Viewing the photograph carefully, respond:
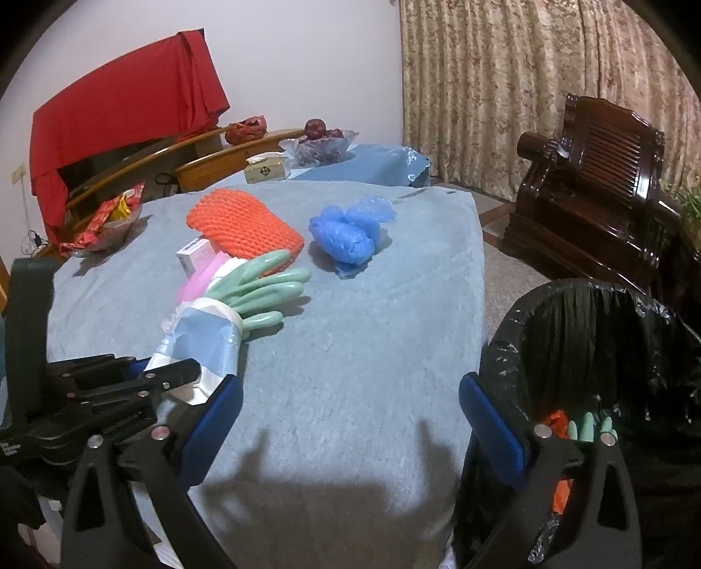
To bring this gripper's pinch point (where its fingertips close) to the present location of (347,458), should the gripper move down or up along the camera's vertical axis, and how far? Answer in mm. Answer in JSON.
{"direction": "down", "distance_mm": 63}

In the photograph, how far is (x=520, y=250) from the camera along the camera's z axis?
3.630ft

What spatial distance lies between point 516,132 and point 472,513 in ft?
7.187

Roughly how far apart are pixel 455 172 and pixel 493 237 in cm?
103.2

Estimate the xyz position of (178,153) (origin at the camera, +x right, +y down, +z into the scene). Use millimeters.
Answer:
(-969, -813, 1113)

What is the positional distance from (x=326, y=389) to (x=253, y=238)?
201mm

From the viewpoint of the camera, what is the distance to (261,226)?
313 mm

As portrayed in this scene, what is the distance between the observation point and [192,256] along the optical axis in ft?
0.884

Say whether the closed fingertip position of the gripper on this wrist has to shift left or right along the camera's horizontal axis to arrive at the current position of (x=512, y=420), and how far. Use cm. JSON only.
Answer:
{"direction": "right", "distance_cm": 5.2}

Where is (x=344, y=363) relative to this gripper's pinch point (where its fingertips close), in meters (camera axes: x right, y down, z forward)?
(-0.007, 0.014, 0.077)

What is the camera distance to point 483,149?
171.3cm

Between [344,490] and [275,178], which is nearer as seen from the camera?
[344,490]

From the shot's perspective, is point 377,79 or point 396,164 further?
point 377,79

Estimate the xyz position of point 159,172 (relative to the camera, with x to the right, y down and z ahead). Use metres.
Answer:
(-1.176, -0.772, 1.204)

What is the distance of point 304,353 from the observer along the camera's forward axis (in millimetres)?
219

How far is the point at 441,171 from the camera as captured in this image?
212.3cm

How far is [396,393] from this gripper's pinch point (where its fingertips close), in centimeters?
6.3

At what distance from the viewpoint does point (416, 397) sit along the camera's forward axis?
169 mm

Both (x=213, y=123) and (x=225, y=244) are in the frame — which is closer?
(x=225, y=244)

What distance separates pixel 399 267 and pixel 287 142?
0.716m

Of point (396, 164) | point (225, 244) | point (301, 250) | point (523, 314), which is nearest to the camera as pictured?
point (523, 314)

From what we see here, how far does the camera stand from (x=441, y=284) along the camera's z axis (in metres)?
0.253

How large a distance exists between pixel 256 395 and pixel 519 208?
128.8 cm

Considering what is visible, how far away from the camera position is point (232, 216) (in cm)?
29.7

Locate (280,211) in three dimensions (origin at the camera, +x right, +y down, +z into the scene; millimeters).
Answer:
(-131, -161, 467)

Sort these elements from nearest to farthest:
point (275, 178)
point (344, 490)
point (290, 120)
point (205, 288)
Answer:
point (344, 490), point (205, 288), point (275, 178), point (290, 120)

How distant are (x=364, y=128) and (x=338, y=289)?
224.6 cm
